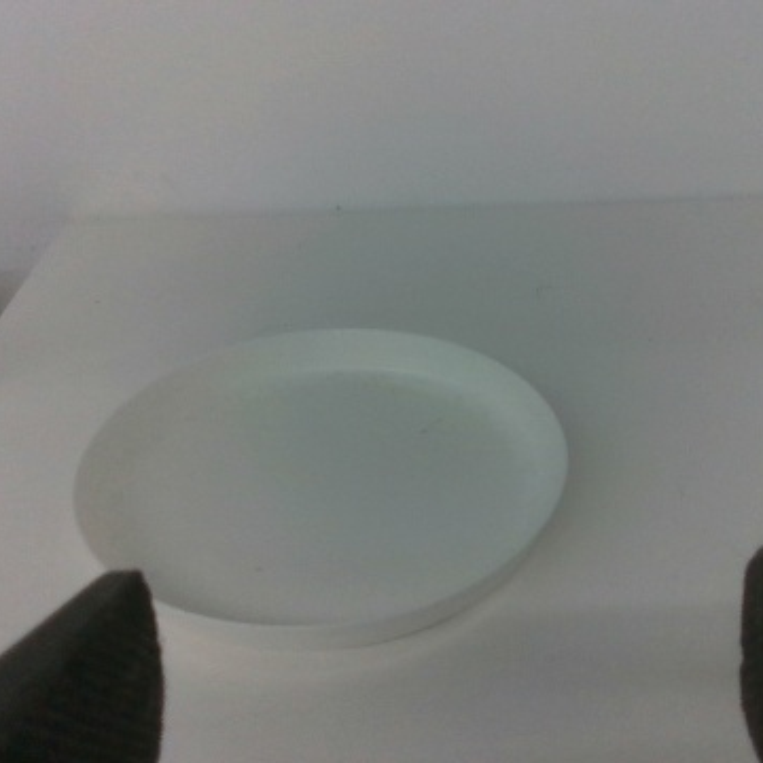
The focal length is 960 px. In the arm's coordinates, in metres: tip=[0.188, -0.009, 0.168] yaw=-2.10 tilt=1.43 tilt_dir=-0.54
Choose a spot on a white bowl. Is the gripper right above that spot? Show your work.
White bowl: at (325, 477)
Spot straight below the gripper: below the picture
Error right in the picture ≈ -0.043 m
Error up in the picture ≈ 0.222 m
Picture right, in the arm's axes = (cos(yaw), sin(yaw)) = (cos(-2.10), sin(-2.10)) = (-0.505, -0.863)
Picture up, in the arm's axes = (-sin(yaw), cos(yaw)) = (0.863, -0.505)
Move = error right · picture right + error up · picture up = -0.043 · (-0.505, -0.863) + 0.222 · (0.863, -0.505) = (0.213, -0.075) m
Goal = tip + move = (0.188, -0.009) + (0.213, -0.075) = (0.401, -0.084) m
Length of the move = √(0.213² + (-0.075)²) = 0.226 m
Lined up (within 0.02 m)? 0.226 ≥ 0.02, so no
